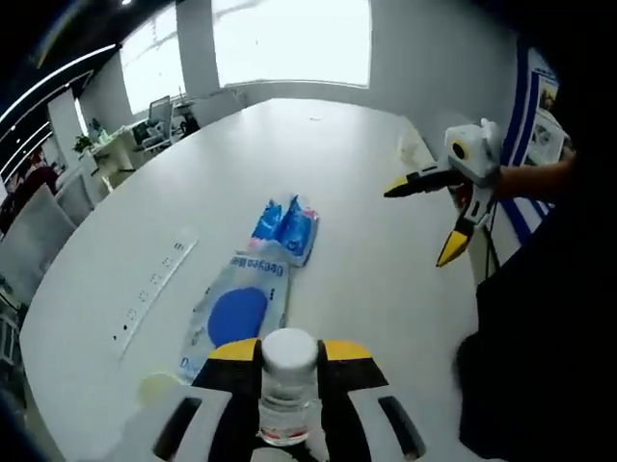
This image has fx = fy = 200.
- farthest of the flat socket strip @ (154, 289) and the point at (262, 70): The point at (262, 70)
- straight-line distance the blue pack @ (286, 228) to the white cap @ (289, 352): 0.289 m
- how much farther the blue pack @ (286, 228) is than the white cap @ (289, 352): 0.276 m
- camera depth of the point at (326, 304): 0.300 m
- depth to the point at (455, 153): 0.201 m
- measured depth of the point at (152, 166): 0.688 m
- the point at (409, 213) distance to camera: 0.423 m
